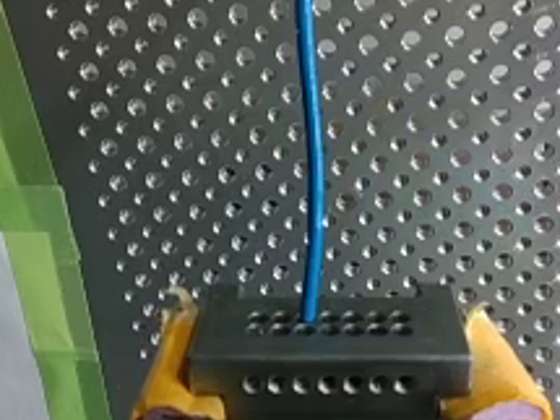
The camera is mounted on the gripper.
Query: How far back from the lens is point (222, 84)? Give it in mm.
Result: Roughly 390 millimeters.
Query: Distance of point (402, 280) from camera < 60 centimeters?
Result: Yes.
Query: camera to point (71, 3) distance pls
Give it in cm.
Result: The camera is 38.4 centimeters from point (71, 3).
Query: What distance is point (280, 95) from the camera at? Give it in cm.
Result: 38.8 centimeters.
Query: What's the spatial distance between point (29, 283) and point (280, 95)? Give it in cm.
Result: Looks like 18.9 centimeters.
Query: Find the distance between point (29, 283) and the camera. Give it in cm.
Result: It's roughly 46.0 centimeters from the lens.
